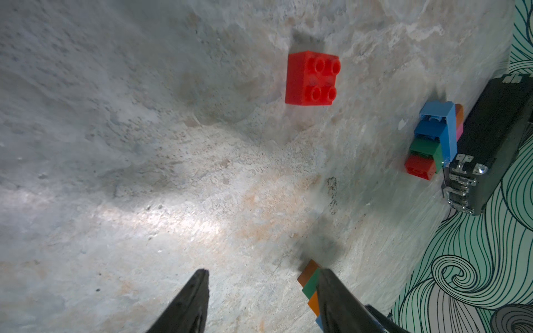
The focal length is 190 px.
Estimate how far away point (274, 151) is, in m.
0.155
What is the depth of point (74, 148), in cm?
9.0
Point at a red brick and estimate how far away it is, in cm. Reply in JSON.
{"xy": [311, 79], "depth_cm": 12.8}
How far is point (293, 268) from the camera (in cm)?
22.7
